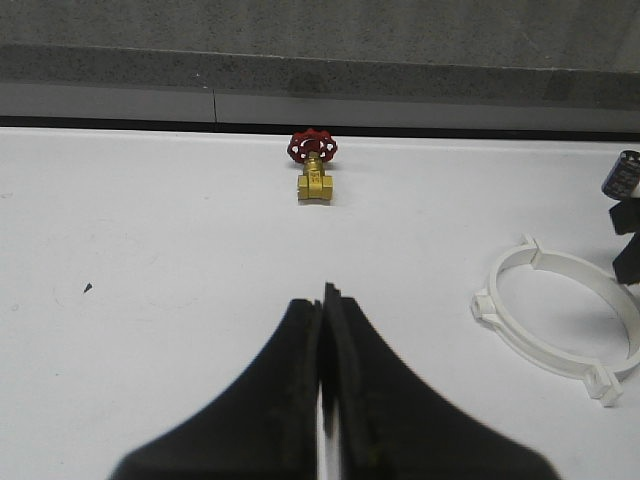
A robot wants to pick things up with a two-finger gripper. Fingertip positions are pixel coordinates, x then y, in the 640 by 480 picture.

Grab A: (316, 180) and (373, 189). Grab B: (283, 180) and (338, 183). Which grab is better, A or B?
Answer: B

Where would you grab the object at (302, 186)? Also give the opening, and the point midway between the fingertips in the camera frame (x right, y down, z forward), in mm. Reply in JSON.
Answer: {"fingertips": [[285, 176], [341, 185]], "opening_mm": 59, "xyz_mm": [-8, -38, 510]}

